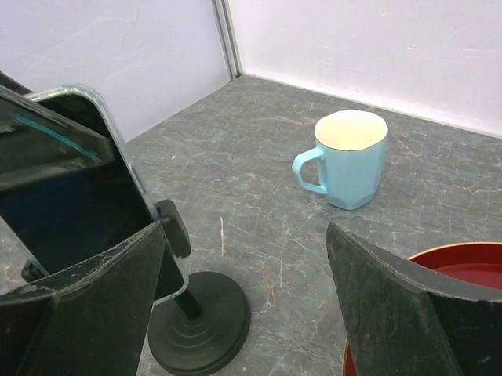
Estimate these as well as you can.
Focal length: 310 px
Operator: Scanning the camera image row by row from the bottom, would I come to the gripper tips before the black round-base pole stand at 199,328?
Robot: No.
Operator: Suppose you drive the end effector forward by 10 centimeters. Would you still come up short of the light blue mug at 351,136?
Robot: yes
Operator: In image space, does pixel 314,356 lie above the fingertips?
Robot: No.
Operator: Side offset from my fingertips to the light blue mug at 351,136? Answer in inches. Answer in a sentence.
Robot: The TCP must translate sideways to align with the light blue mug at 351,136, by 5.2 inches right.
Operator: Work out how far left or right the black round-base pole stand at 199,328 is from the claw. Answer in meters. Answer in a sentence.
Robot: To line the gripper up with the black round-base pole stand at 199,328, it needs to move 0.050 meters left.
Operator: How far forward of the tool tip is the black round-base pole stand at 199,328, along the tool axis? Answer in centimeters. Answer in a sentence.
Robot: Moving straight along its axis, the tool tip reaches the level of the black round-base pole stand at 199,328 after 1.4 centimeters.
